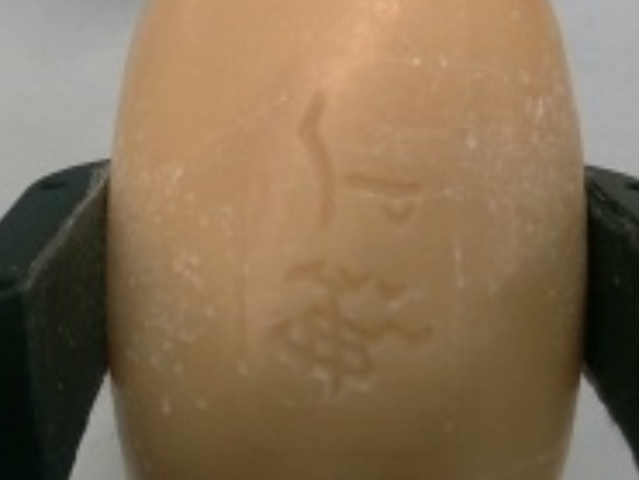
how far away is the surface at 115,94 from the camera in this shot It's roughly 173 millimeters from the lens.
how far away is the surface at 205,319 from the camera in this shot It's roughly 76 millimeters from the lens.
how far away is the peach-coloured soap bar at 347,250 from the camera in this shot It's roughly 73 millimeters from the lens.
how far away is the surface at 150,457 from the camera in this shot It's roughly 82 millimeters from the lens.
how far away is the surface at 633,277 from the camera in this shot It's roughly 85 millimeters from the lens.
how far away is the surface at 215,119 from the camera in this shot It's roughly 76 millimeters from the lens.
